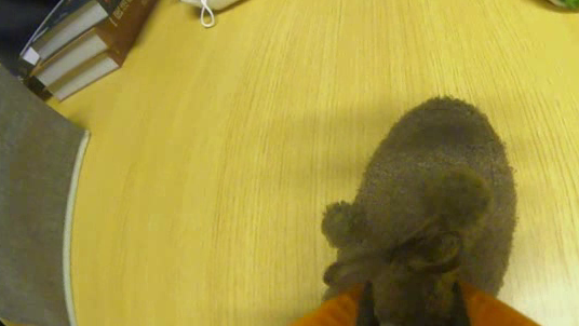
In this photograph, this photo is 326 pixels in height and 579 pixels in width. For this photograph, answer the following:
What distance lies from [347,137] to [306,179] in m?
0.045

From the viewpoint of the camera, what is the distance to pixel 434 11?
27.9cm

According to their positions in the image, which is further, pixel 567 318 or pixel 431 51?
pixel 431 51

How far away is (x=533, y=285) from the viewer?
0.152 metres

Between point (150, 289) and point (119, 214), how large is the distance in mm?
94

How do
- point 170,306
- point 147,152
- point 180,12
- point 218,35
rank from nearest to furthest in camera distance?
point 170,306 < point 147,152 < point 218,35 < point 180,12

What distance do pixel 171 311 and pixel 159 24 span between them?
0.441 m

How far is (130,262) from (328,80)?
0.253 metres

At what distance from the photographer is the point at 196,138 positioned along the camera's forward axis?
0.315 meters

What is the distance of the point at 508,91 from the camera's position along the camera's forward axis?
213 mm

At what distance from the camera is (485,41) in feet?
0.792

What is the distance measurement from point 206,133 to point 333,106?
4.66 inches

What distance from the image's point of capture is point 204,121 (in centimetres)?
32.1

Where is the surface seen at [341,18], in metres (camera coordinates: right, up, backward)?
(0.042, 0.161, -0.319)

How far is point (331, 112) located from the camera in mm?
266

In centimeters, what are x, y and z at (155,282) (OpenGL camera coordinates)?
(-12.0, -10.8, -26.5)

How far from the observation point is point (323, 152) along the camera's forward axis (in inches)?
9.89

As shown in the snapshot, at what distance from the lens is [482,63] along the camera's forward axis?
0.233 metres

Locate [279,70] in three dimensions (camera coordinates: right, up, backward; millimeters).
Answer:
(-13, 94, -313)

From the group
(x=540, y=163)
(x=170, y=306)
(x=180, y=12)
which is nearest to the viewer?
(x=540, y=163)

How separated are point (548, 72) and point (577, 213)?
0.129 metres

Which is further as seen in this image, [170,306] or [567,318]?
[170,306]

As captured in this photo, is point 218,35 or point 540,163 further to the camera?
point 218,35
